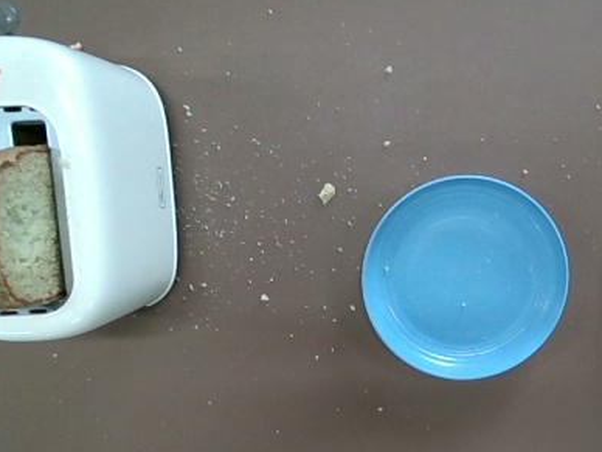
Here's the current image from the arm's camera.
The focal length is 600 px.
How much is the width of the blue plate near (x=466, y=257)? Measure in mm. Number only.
195

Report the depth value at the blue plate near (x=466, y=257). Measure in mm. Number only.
586

